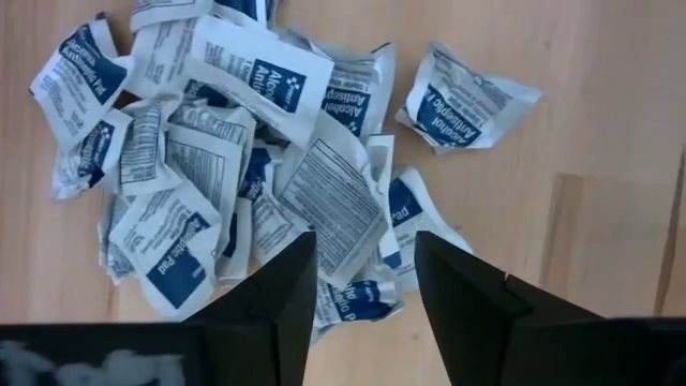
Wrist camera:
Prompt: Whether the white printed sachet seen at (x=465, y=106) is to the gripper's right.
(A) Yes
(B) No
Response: (A)

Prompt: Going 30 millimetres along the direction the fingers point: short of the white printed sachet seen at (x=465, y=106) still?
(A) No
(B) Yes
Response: (B)

